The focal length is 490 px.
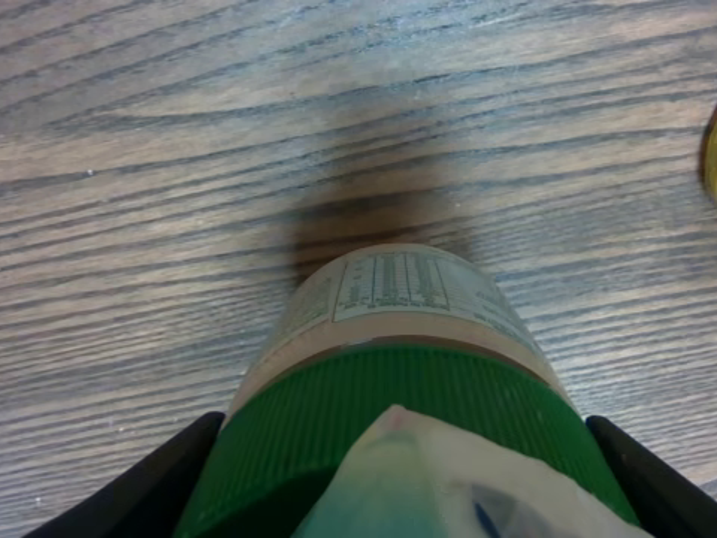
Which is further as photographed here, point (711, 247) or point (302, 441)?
point (711, 247)

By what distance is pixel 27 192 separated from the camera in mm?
151

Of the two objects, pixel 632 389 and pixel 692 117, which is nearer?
pixel 692 117

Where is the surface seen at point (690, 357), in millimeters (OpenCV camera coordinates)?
(115, 31, 156)

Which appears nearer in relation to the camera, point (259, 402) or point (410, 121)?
point (259, 402)

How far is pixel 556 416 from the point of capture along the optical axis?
6.8 centimetres

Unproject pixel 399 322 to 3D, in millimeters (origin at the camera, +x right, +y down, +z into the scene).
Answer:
(7, 9, 81)

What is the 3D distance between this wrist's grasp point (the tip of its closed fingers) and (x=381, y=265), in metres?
0.039

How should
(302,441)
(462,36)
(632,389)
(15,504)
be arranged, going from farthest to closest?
(15,504), (632,389), (462,36), (302,441)

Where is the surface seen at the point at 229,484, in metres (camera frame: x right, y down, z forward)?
(-0.016, 0.027, 0.062)

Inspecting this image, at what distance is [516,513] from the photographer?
0.052 meters

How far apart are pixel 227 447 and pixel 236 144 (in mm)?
96

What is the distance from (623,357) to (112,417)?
0.175 m

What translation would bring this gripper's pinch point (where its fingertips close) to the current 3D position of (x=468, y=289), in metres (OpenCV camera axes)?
(0.015, -0.030, 0.005)

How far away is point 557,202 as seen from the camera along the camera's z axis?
0.144 metres

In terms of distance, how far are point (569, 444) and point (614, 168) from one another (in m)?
0.105

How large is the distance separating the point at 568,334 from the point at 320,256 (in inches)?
3.36

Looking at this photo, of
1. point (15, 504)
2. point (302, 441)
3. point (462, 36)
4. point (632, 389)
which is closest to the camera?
point (302, 441)

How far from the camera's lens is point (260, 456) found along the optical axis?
0.063 m

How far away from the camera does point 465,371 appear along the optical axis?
0.070 meters

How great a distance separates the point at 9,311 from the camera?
0.161 m

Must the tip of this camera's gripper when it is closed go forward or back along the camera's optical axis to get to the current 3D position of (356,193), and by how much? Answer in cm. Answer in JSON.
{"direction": "forward", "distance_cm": 5.1}

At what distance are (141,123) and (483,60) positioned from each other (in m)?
0.099

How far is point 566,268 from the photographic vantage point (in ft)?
0.491

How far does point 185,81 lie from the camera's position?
0.140 metres

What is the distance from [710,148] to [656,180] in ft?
0.056

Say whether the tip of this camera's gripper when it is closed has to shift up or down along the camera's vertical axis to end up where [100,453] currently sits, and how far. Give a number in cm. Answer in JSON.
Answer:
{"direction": "down", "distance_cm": 3.0}
